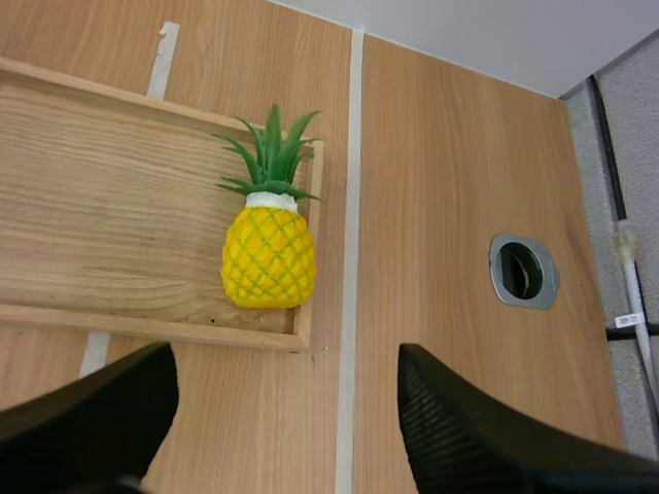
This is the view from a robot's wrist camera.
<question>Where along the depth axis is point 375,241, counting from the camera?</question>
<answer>0.331 metres</answer>
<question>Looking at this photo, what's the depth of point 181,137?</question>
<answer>0.290 metres</answer>
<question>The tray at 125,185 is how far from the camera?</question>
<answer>0.268 metres</answer>
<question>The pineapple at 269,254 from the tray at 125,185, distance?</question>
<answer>0.120 metres</answer>
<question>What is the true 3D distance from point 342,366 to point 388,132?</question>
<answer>0.214 metres</answer>
